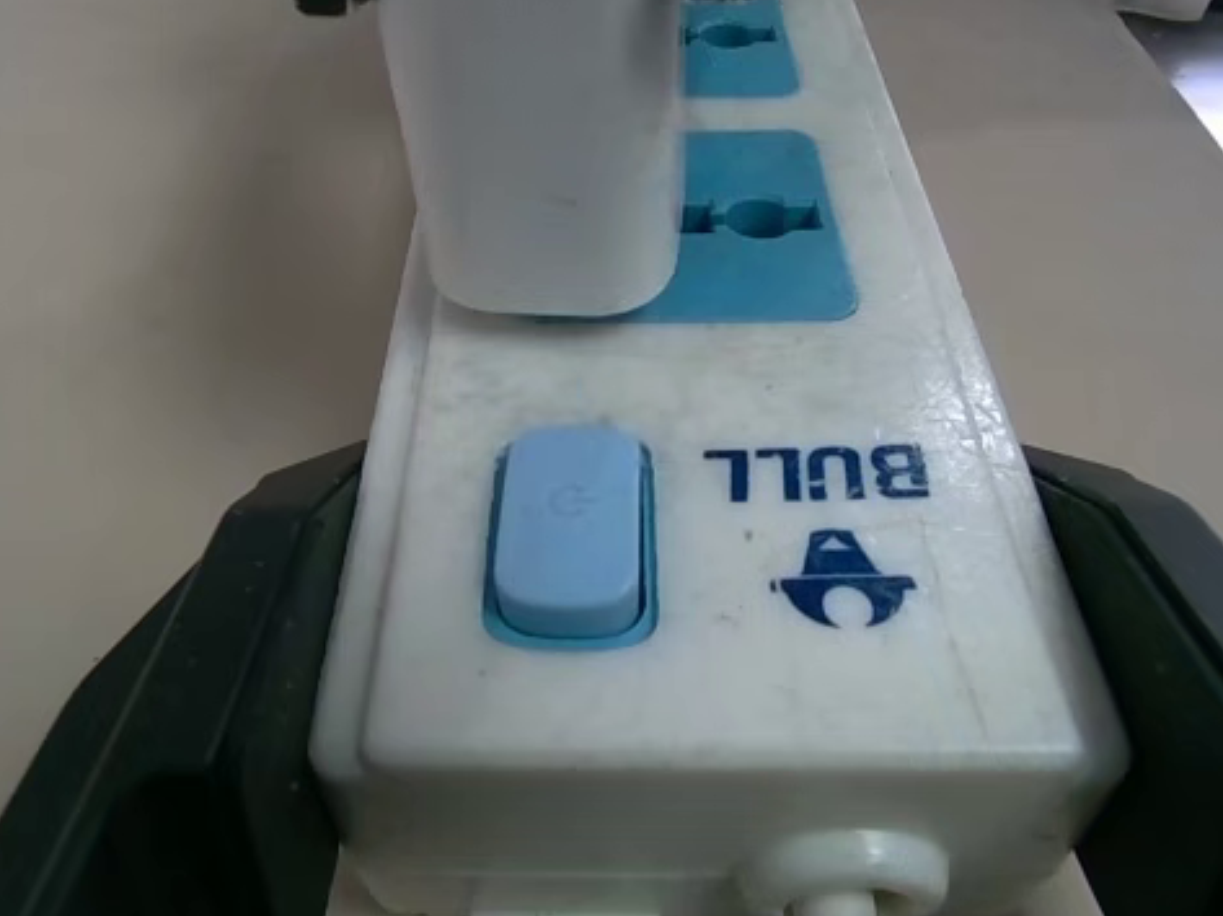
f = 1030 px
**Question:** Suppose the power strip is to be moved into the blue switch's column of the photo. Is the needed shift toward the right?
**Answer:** no

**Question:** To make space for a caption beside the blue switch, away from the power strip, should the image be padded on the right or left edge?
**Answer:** left

